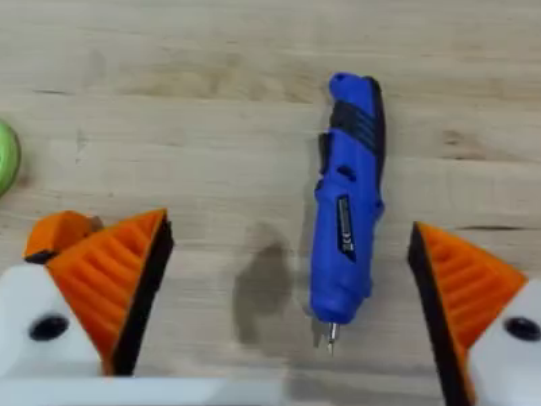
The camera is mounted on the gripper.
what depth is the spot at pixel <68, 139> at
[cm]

44.4 centimetres

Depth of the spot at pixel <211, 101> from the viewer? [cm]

44.5 centimetres

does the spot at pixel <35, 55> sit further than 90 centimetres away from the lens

No

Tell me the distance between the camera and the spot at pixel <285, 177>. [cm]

43.0 centimetres

